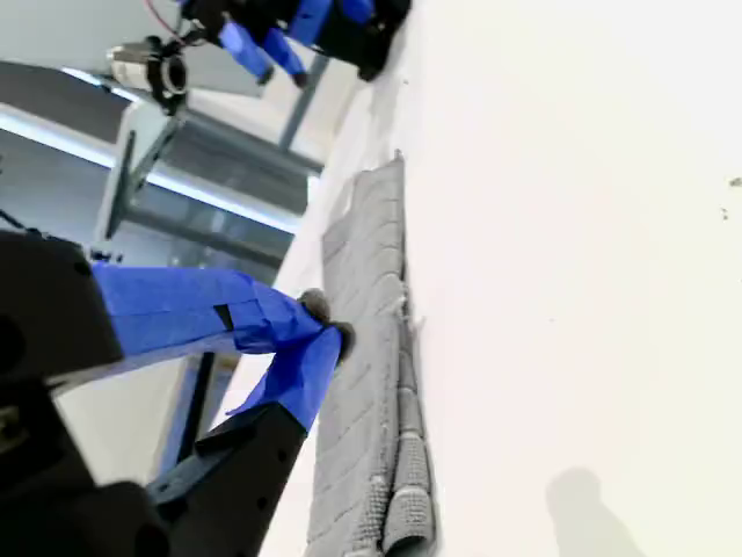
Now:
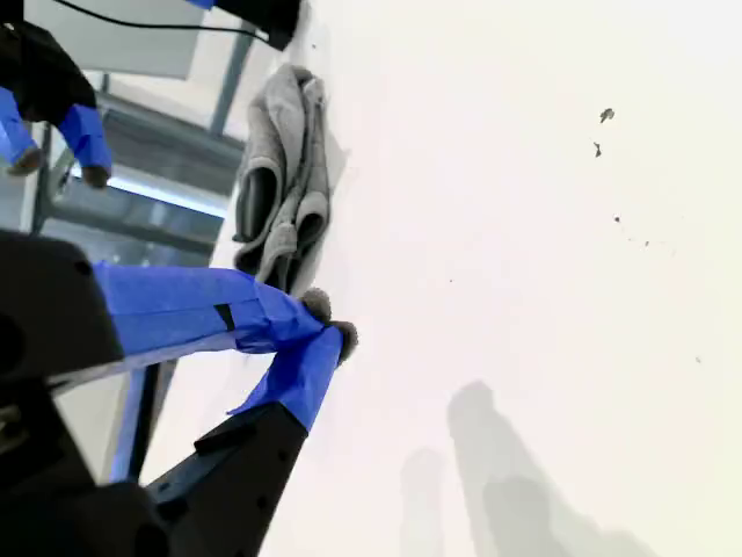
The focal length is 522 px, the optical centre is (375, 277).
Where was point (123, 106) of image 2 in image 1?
[199, 119]
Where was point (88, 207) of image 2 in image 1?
[157, 211]
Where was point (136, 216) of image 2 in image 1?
[198, 222]
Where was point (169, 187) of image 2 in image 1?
[231, 196]
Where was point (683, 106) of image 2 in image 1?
out of view
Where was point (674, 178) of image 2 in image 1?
out of view
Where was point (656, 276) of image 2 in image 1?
out of view
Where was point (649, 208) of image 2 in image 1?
out of view
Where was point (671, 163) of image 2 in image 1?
out of view
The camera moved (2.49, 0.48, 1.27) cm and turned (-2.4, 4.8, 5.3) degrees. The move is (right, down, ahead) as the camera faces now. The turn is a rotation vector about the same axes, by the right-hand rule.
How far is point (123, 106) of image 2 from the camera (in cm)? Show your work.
In image 1: (199, 119)
Lens distortion: small
Corrected for the turn = (199, 119) rotated by (2.4, -4.8, -5.3) degrees = (130, 109)
Shift in x = 130 - 123 = 7 px, too small to triangulate
Depth by eye ~ 240.7 cm
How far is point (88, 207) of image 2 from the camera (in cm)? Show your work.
In image 1: (157, 211)
Lens distortion: small
Corrected for the turn = (157, 211) rotated by (2.4, -4.8, -5.3) degrees = (96, 209)
Shift in x = 96 - 88 = 8 px, too small to triangulate
Depth by eye ~ 241.6 cm
